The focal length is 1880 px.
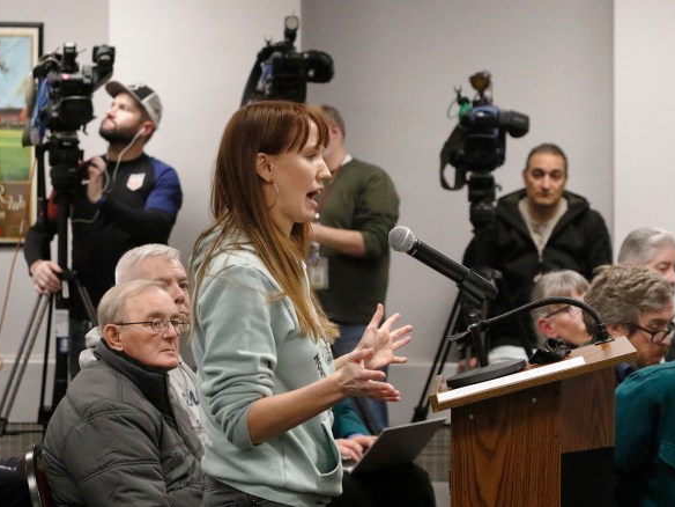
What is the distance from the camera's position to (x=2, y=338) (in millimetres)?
9066

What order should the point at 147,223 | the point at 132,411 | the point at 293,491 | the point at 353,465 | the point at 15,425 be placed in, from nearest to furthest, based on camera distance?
the point at 293,491 → the point at 132,411 → the point at 353,465 → the point at 147,223 → the point at 15,425

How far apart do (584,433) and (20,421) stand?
19.7 ft

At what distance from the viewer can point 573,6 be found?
903 centimetres

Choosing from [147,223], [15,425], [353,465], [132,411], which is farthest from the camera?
[15,425]

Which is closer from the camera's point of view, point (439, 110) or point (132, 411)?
point (132, 411)

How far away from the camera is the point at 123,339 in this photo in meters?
4.25

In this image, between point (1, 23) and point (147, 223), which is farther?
point (1, 23)

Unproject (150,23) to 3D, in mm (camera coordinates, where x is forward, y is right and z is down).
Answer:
(7935, -788, -968)

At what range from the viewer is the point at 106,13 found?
919 centimetres

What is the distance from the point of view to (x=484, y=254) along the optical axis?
697cm

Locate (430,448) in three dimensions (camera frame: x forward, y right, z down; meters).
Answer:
(8.40, 0.42, 0.87)

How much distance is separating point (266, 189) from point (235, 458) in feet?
1.43

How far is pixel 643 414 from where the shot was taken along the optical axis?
11.1ft

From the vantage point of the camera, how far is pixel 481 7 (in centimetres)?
913

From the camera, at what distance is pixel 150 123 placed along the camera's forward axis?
293 inches

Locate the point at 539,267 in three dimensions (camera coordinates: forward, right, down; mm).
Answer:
(7509, 806, 58)

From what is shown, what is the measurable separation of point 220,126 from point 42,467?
4.16m

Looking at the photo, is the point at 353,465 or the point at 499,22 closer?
the point at 353,465

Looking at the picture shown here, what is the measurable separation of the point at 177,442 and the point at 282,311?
146 centimetres

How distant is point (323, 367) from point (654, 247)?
3.88 meters

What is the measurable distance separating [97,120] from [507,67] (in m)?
1.99

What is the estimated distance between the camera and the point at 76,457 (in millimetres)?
3850
